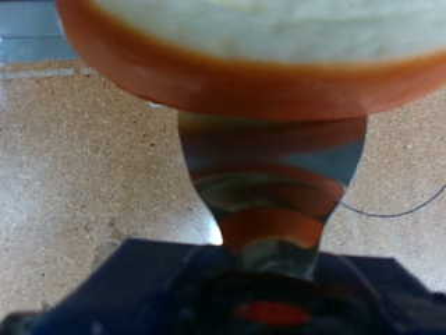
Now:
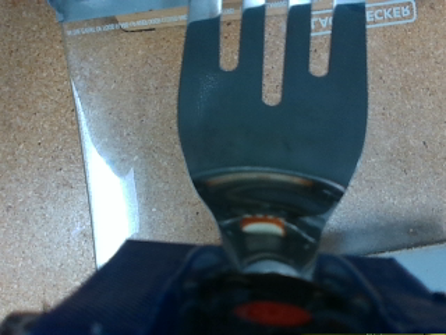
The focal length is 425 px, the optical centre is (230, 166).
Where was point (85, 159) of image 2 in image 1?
out of view
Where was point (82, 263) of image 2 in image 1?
out of view
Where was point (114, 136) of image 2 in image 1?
out of view
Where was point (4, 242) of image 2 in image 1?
out of view
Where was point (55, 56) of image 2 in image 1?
out of view
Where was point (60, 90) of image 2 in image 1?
out of view
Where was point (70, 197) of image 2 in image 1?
out of view
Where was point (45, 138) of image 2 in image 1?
out of view
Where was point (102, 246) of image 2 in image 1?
out of view
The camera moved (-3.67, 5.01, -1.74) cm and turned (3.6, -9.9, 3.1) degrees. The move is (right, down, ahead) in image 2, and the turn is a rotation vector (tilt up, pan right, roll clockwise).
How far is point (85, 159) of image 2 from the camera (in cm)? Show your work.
Match in image 1: out of view, so can't triangulate
Depth ≈ 26.3 cm
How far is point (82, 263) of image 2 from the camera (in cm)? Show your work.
Match in image 1: out of view, so can't triangulate
Depth ≈ 25.9 cm
